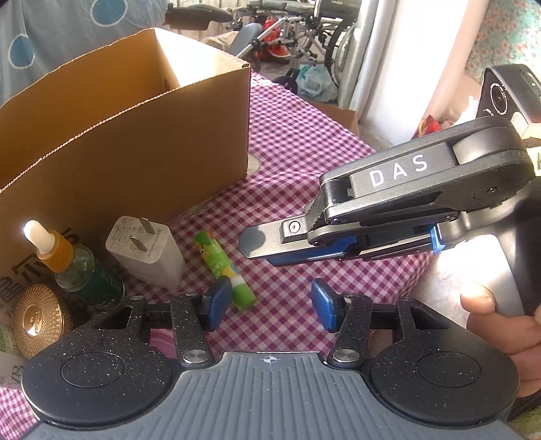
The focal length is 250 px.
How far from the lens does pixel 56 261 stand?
0.095 metres

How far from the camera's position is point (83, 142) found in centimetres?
9.6

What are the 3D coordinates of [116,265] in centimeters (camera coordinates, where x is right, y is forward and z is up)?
(-11.7, 16.4, -3.2)

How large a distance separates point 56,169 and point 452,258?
306 mm

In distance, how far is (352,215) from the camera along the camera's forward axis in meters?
0.080

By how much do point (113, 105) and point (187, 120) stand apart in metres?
0.203

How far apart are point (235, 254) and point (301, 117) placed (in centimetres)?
19.2

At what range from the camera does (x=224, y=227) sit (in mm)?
192

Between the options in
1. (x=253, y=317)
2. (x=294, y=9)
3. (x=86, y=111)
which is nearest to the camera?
(x=253, y=317)

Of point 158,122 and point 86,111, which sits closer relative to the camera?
point 158,122

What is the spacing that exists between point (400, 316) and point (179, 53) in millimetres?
266

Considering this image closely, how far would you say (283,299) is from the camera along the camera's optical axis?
16.5 cm

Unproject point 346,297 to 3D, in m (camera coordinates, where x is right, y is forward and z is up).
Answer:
(0.031, 0.098, -0.031)

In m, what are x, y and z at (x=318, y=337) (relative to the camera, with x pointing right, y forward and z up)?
(0.030, 0.151, -0.074)

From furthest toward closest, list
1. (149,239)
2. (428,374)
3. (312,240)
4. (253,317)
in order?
(253,317)
(149,239)
(312,240)
(428,374)

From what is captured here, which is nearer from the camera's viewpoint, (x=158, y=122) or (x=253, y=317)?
(x=158, y=122)

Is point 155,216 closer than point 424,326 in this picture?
No

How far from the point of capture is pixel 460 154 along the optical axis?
0.193 ft

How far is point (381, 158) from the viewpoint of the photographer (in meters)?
0.074

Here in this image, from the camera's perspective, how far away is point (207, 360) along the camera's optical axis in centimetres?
5.9

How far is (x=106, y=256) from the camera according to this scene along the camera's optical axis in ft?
0.530

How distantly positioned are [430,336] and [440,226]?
50mm

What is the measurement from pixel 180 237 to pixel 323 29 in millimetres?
1150
